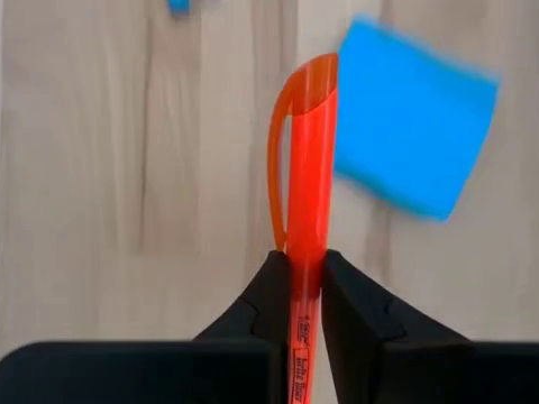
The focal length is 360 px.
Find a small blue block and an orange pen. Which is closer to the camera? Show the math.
Small blue block: pixel (416, 102), depth ≈ 16.3 cm
Orange pen: pixel (308, 94), depth ≈ 8.4 cm
Comparison: 8.4 < 16.3
Closer: orange pen
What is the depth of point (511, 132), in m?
0.181
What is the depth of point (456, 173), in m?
0.159
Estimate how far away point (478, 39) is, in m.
0.179
